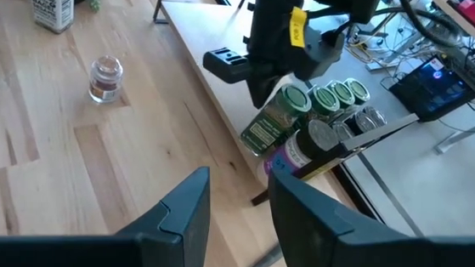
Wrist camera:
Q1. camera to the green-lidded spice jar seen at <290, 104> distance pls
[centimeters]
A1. About 33.0 cm

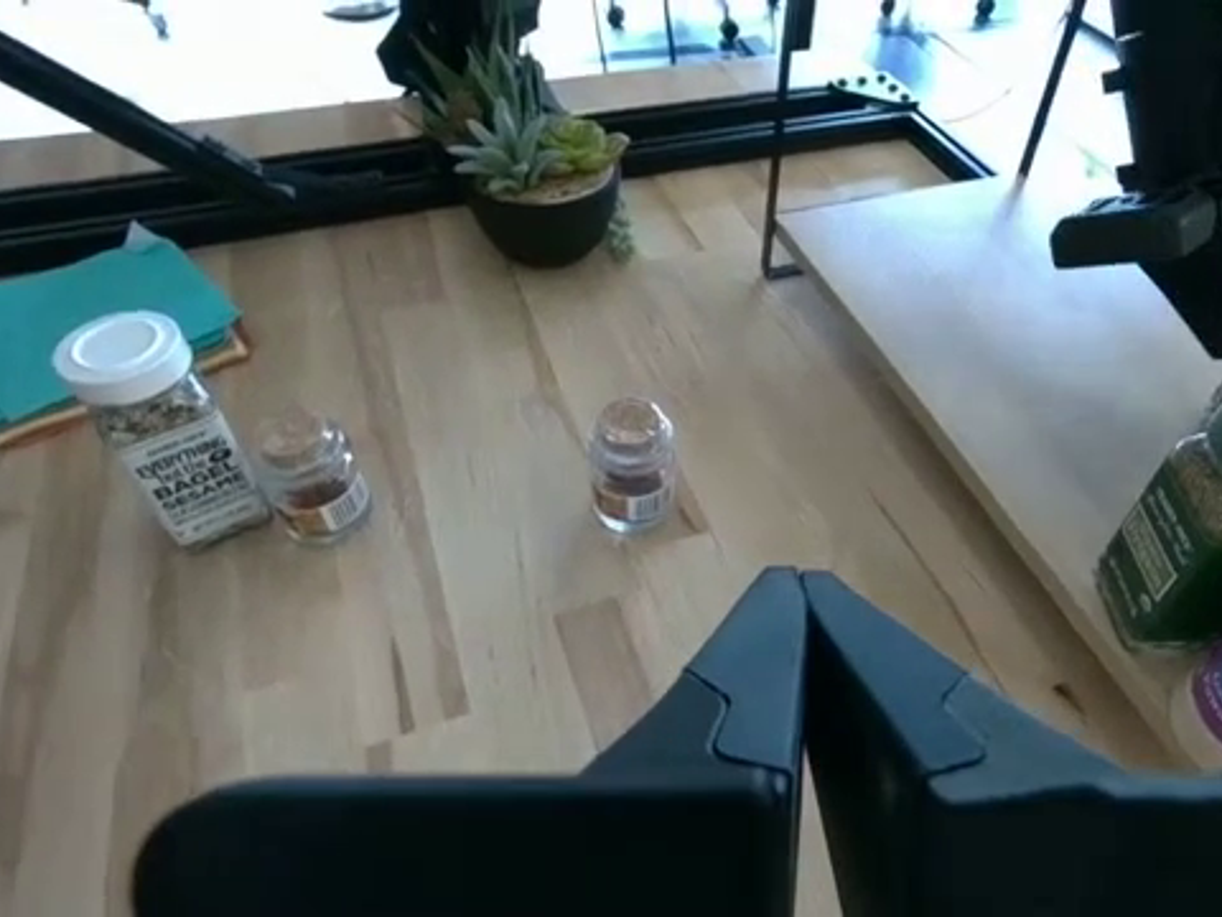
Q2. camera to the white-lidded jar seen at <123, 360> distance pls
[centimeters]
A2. About 31.9 cm

